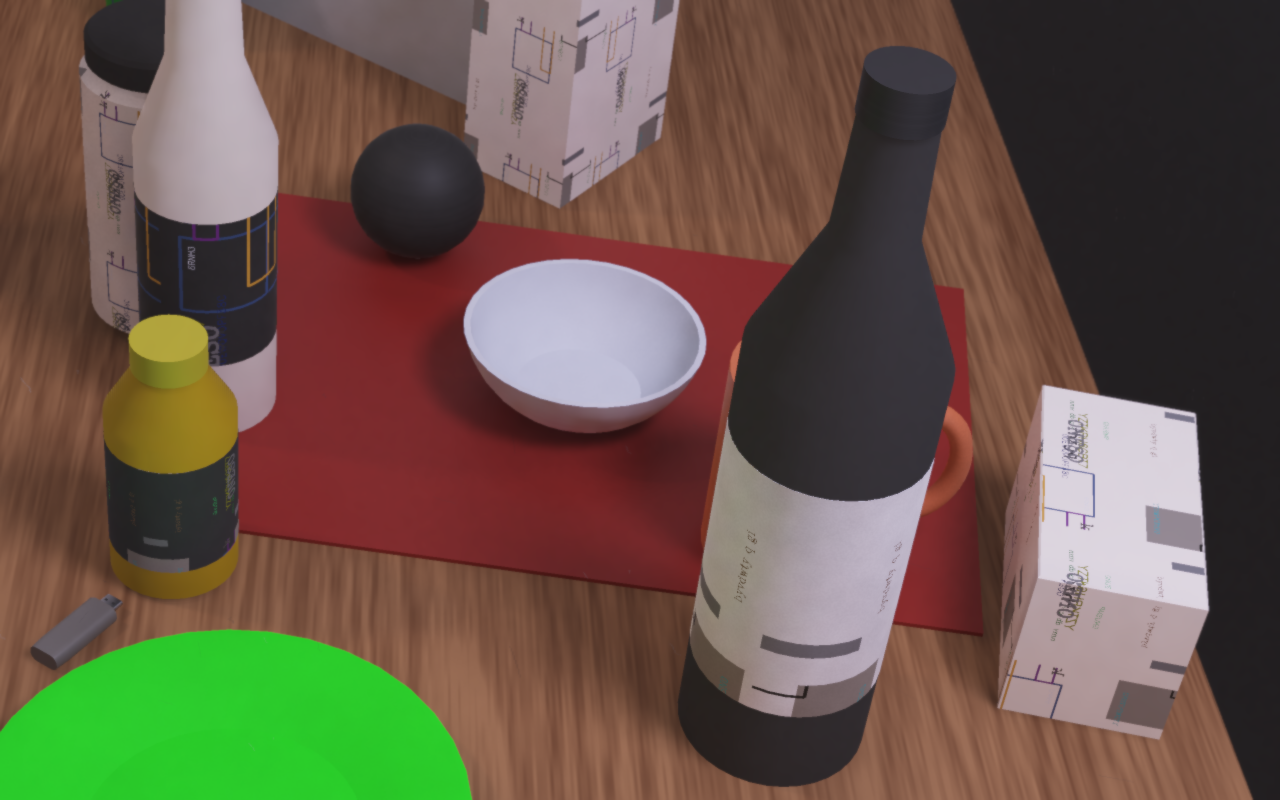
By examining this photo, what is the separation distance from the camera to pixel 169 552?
88.0 cm

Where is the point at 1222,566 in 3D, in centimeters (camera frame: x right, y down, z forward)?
(40.0, 11.4, 150.1)

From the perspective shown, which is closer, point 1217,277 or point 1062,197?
point 1217,277

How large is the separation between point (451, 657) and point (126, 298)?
0.248m

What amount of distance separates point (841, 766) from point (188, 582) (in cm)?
27.5

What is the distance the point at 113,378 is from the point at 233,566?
14.2 centimetres

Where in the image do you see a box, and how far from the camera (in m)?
(1102,564), 0.865 m

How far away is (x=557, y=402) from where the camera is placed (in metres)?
0.963

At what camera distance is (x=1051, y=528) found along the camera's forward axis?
87.9 centimetres

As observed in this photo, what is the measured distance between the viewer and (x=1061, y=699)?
89.3 cm

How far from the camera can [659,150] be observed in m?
1.209

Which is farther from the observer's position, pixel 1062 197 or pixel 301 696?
pixel 1062 197

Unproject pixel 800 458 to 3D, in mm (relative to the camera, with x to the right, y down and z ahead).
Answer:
(55, 20, 755)

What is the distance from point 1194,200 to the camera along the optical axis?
157.8 cm

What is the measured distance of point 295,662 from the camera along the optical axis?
858 mm

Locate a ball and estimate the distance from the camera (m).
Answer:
[417,191], 1.055 m

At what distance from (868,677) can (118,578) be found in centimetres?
31.1

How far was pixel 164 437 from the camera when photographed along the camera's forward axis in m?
0.845

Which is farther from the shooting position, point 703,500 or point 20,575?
point 703,500
